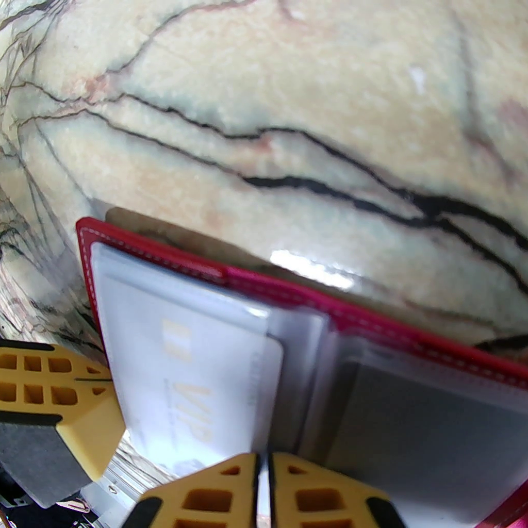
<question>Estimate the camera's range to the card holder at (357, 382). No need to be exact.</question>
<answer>Around 66 mm.</answer>
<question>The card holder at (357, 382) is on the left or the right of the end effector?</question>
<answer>right</answer>
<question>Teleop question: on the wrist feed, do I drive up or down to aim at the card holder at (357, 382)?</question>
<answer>It has to go up to point at the card holder at (357, 382).</answer>
